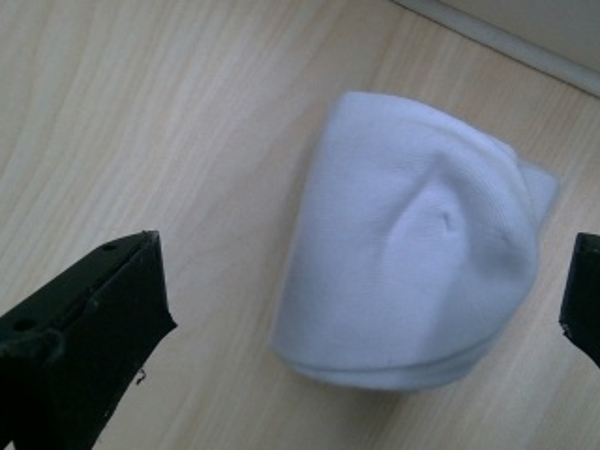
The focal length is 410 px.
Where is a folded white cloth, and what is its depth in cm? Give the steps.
Pixel: (411, 254)
Opposite edges: (379, 389), (449, 114)
Size in the image = sqrt((449 - 379)**2 + (389 - 114)**2) = 284 px
True size ~ 8.6 cm
Depth = focal length * true size / size in the image = 410 * 8.6 / 284 = 12.4 cm
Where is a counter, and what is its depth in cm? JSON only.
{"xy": [70, 120], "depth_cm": 18.2}
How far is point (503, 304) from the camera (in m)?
0.121
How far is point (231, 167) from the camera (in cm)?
17.3
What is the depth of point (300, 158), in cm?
17.0
